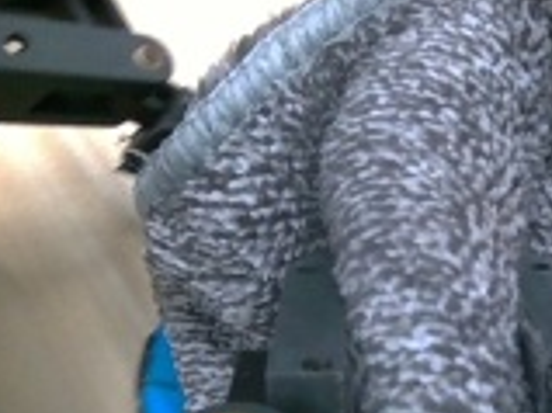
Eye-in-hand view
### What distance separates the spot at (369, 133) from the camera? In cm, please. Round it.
About 8 cm from the camera.

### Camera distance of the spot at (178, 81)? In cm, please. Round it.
Roughly 20 cm.

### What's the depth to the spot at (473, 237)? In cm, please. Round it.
8 cm or so.

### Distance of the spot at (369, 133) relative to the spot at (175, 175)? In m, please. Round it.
0.02 m

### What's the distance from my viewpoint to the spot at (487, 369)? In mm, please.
Its depth is about 69 mm.

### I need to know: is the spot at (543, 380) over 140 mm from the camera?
no

